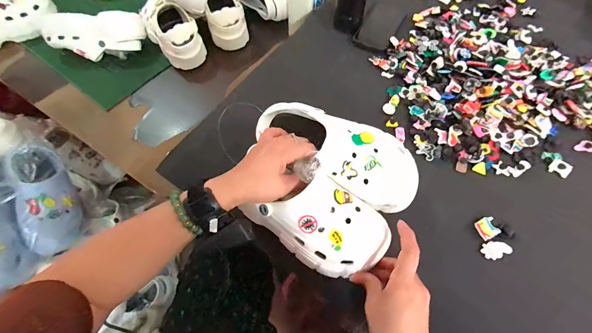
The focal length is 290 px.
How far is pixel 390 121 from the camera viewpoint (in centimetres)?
52.8

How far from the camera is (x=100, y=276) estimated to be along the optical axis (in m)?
0.318

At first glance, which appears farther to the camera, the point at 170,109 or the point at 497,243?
the point at 170,109

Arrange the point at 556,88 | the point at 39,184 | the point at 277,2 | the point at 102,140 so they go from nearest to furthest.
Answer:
the point at 556,88 < the point at 39,184 < the point at 102,140 < the point at 277,2

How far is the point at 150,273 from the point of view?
0.348 meters

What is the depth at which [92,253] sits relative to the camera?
313mm

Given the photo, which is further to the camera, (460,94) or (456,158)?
(460,94)

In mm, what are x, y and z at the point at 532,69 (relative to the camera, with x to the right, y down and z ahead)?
(454, -187, 548)

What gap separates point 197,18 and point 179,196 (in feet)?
1.840

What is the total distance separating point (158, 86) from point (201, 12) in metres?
0.211

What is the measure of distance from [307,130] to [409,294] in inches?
10.93

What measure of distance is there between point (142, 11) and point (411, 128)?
0.733 meters

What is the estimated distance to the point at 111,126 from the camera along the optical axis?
678mm

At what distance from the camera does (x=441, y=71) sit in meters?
0.569

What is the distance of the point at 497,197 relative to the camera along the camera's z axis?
18.14 inches

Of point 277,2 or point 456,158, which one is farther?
point 277,2

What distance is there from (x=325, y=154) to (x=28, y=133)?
69.7 centimetres

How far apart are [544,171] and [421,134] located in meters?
0.205

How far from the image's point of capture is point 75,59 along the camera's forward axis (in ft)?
2.494

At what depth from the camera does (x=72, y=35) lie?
0.696 metres

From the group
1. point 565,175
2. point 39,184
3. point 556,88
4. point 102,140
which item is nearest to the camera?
point 565,175

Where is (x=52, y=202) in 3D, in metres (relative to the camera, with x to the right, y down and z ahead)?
(-0.514, 0.075, 0.602)

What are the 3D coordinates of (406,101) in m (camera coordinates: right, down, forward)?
(0.212, -0.125, 0.547)
